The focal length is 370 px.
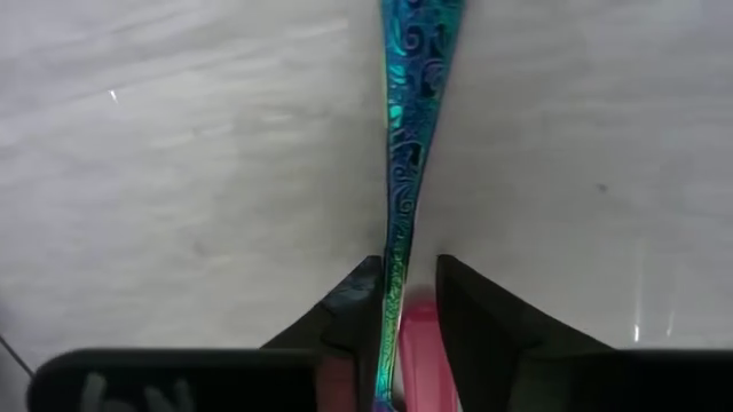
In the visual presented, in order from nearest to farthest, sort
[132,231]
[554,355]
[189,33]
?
[554,355], [189,33], [132,231]

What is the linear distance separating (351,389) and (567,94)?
0.254ft

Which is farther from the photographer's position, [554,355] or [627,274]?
[627,274]

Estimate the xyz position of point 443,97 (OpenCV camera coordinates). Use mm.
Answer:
(17, -26, 85)

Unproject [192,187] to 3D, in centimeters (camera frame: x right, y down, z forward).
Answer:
(-4.9, -0.6, 10.2)

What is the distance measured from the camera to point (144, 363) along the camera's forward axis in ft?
0.114

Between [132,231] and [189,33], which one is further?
[132,231]

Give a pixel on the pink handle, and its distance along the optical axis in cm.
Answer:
(418, 337), 10.5 cm

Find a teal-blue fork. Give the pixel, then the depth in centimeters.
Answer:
(401, 137), 8.6 centimeters

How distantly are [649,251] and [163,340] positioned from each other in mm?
152

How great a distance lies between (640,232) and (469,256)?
0.145 feet

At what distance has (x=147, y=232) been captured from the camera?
109 mm

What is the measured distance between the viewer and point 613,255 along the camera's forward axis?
9.9 centimetres

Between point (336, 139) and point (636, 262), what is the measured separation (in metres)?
0.086

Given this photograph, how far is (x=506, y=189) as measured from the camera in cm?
9.4

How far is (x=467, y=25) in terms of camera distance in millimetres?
81

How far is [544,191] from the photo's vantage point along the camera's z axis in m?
0.094

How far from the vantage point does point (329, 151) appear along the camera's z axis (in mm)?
94

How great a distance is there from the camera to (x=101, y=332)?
127mm
